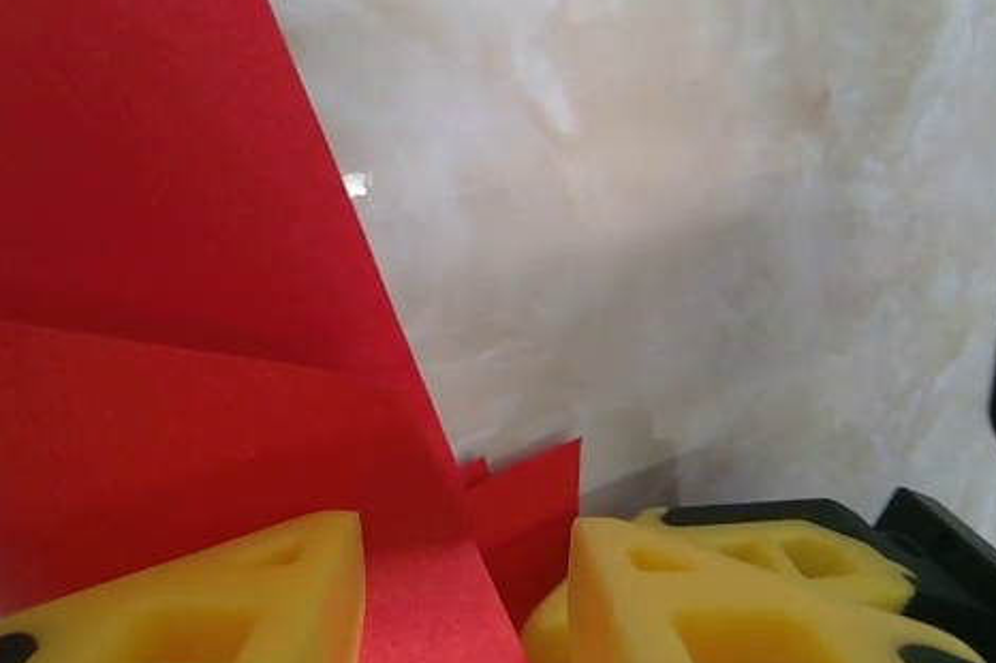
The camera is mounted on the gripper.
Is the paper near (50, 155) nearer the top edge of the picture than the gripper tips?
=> Yes.
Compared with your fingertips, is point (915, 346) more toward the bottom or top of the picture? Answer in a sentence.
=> Point (915, 346) is nearer the top of the picture than the fingertips.
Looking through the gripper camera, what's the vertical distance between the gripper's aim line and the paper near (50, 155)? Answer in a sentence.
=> Relative to where the jaws point in the wrist view, the paper near (50, 155) is 4.3 centimetres up.
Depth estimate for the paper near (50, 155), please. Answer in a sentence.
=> The distance from the camera to the paper near (50, 155) is 8.4 centimetres.
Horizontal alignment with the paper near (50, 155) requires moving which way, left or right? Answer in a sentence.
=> To reach the paper near (50, 155), the hand has to go left.
